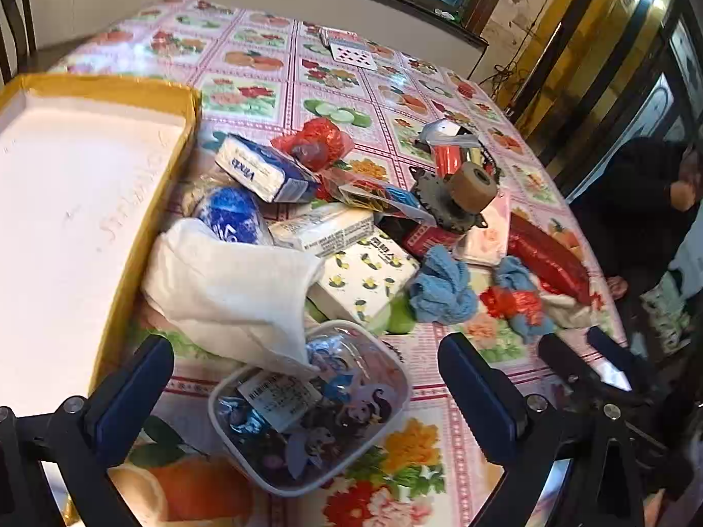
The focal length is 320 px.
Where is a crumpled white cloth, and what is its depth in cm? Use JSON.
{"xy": [229, 288], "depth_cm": 15.1}
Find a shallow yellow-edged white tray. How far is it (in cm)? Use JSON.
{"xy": [145, 237], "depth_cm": 15.6}
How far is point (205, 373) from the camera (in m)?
0.160
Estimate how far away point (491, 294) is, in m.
0.261
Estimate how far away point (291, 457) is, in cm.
14.3
